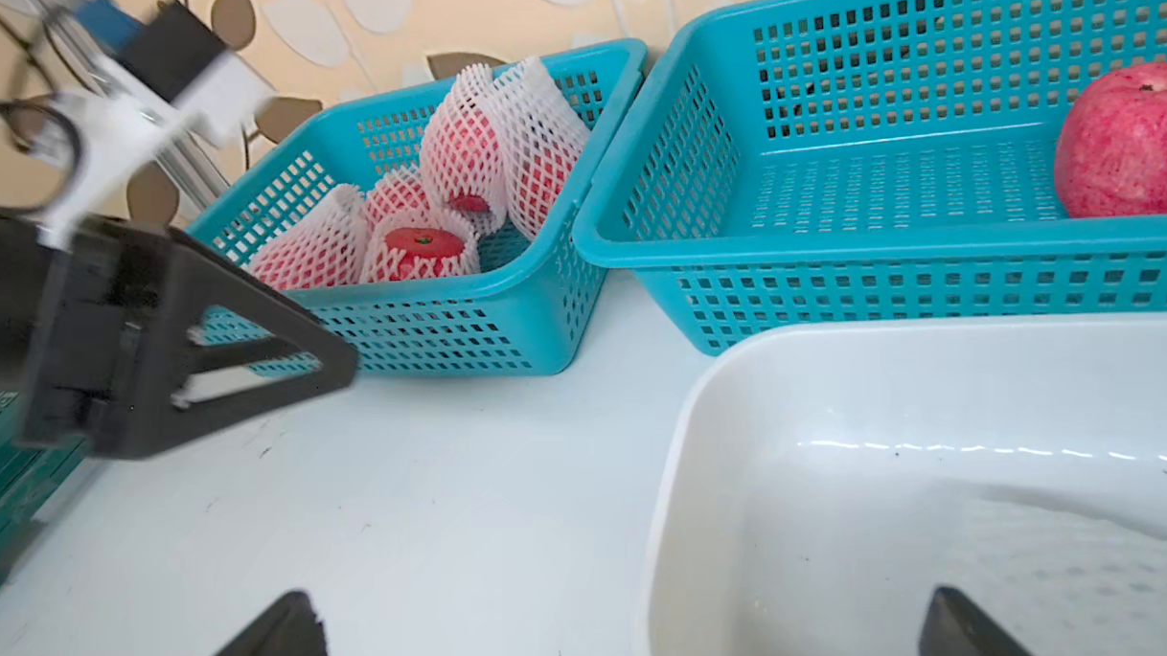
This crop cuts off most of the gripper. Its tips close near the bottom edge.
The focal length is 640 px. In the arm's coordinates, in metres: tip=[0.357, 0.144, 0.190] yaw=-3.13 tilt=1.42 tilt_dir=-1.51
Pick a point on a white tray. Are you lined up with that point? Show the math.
White tray: at (668, 497)
Spot straight below the gripper: below the picture
Gap right in the picture ≈ -0.016 m
Gap up in the picture ≈ 0.100 m
Picture right, in the arm's axes = (cos(yaw), sin(yaw)) = (cos(-3.13), sin(-3.13)) = (-1.000, -0.012)
Picture up, in the arm's axes = (-sin(yaw), cos(yaw)) = (0.012, -1.000)
Move = gap right * picture right + gap up * picture up = -0.016 * (-1.000, -0.012) + 0.100 * (0.012, -1.000) = (0.017, -0.100) m
New position = tip + move = (0.357, 0.144) + (0.017, -0.100) = (0.374, 0.044) m
Distance to move = sqrt(0.017^2 + (-0.100)^2) = 0.101 m
Lined up (within 0.02 m)? 0.101 >= 0.02, so no
